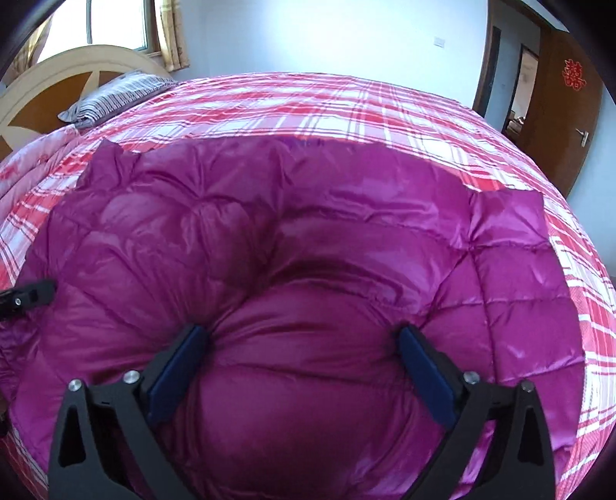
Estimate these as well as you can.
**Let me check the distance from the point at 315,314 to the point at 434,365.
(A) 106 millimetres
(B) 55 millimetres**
(B)

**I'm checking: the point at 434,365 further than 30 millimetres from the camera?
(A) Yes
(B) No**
(A)

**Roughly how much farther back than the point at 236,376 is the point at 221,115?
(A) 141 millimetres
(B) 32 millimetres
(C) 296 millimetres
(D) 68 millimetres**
(C)

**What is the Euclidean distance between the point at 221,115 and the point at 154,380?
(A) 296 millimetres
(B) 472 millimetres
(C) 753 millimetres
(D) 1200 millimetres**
(B)

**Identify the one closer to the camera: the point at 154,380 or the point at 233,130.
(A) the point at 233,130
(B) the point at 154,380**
(B)

